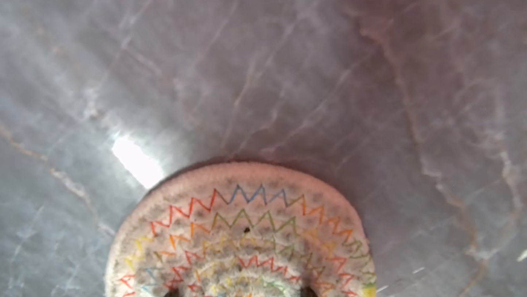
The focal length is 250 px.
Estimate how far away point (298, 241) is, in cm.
8.6
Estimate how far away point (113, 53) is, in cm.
7.2
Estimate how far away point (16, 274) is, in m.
0.099
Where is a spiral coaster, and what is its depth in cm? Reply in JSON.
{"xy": [240, 232], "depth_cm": 8.5}
